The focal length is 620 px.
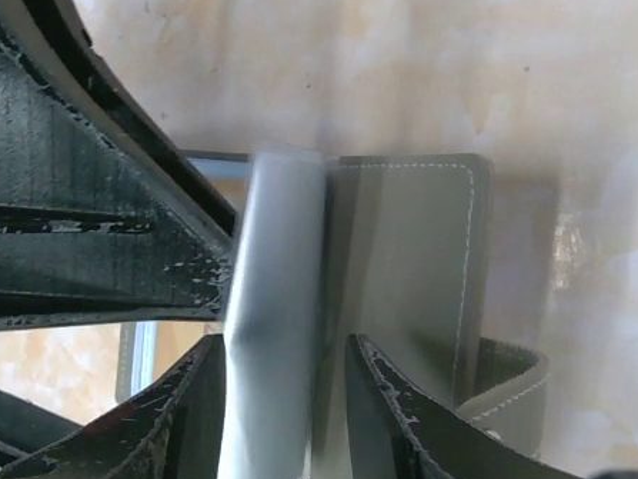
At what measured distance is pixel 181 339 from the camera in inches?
9.23

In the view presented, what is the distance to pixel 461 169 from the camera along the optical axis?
0.470ft

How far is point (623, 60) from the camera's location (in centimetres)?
16.2

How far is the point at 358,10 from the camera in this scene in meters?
0.202

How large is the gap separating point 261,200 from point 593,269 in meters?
0.089

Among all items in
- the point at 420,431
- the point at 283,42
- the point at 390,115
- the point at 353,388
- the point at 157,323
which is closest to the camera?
the point at 420,431

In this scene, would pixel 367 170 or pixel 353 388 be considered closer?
pixel 353 388

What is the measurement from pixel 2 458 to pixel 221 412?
222 mm

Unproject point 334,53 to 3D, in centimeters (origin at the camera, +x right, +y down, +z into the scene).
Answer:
(0.5, -6.1, 20.5)

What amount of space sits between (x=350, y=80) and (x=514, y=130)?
5.6 cm

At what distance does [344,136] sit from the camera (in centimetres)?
20.3

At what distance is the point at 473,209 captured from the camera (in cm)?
14.0

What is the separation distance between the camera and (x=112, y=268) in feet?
0.468

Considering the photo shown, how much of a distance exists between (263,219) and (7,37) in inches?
2.66

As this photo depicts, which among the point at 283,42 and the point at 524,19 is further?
the point at 283,42

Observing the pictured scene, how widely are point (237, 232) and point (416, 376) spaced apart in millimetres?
57

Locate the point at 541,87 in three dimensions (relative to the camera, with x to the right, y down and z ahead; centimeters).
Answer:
(6.1, -4.1, 17.2)

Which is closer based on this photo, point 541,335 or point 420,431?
point 420,431

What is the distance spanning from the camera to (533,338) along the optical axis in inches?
6.73

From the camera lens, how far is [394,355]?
151 millimetres

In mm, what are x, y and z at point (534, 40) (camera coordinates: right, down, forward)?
(59, -55, 174)

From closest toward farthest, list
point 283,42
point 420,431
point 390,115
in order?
1. point 420,431
2. point 390,115
3. point 283,42
